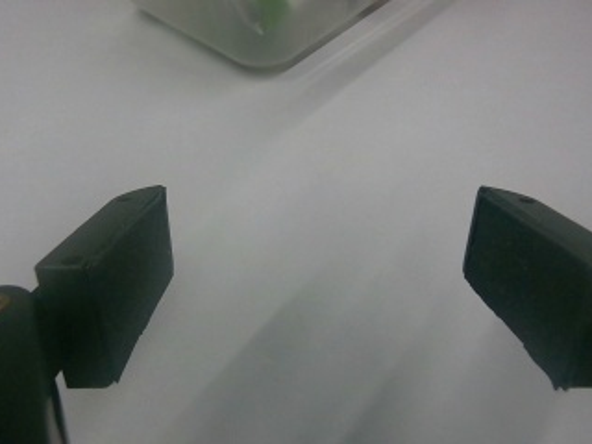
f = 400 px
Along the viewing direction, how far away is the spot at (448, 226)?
Around 14.7 cm.

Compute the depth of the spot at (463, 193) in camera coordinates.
Maybe 15.5 cm.

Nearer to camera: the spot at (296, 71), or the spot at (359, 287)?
The spot at (359, 287), it seems.

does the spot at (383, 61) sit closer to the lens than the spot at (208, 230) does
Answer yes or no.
No

